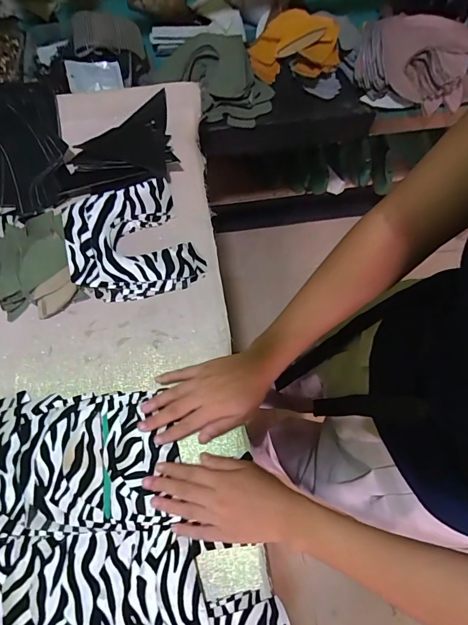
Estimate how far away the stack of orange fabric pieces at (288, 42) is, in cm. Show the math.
Opposite edges: (248, 49), (339, 49)
Real span ≈ 17.9 cm
Span in the image = 339 - 248 = 91 px
Focal length ≈ 390 px
Distance from the camera = focal length × real span / span in the image = 390 × 17.9 / 91 = 76.7 cm
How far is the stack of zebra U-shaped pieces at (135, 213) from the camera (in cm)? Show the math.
Opposite edges: (71, 278), (192, 244)
Real span ≈ 17.1 cm
Span in the image = √((192 - 71)² + (278 - 244)²) = 126 px
Distance from the camera = focal length × real span / span in the image = 390 × 17.1 / 126 = 52.9 cm
